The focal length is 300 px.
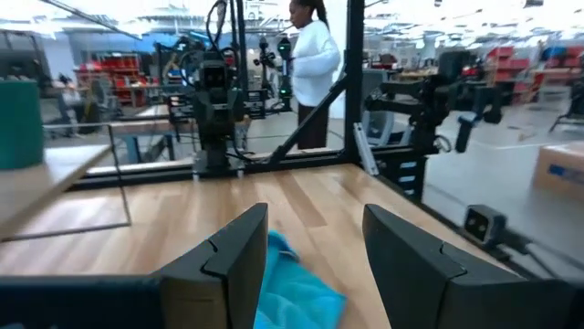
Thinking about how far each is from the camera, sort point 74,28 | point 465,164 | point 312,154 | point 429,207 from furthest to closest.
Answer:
1. point 74,28
2. point 465,164
3. point 312,154
4. point 429,207

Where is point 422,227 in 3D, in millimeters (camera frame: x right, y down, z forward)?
(217, 102, 500)

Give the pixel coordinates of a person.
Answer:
[310, 63]

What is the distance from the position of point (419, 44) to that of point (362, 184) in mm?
4544

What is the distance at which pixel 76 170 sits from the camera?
14.19 inches

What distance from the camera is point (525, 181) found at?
2800mm

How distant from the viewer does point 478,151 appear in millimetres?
3784

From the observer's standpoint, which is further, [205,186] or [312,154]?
[312,154]

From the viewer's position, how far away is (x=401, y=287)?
7.7 cm

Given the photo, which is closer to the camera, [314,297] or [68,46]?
[314,297]

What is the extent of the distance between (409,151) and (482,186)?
232.7cm

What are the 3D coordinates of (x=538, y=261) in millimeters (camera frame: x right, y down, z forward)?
(318, 123, 380)

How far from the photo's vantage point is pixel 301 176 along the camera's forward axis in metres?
0.755

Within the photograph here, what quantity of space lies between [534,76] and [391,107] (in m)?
4.819

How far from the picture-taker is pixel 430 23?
434.6cm

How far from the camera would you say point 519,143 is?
3707 mm

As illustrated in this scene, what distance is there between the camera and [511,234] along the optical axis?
40.4 centimetres

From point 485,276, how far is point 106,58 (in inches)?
209.38
